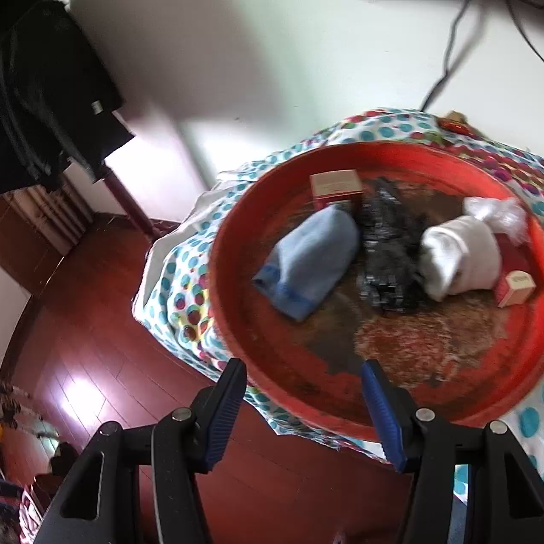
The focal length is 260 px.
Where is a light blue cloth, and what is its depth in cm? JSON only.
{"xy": [303, 267], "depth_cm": 20.6}
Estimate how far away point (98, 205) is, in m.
1.623
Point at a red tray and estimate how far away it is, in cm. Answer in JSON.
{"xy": [466, 357], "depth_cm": 16.7}
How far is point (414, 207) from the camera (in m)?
0.259
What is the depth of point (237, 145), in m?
0.638
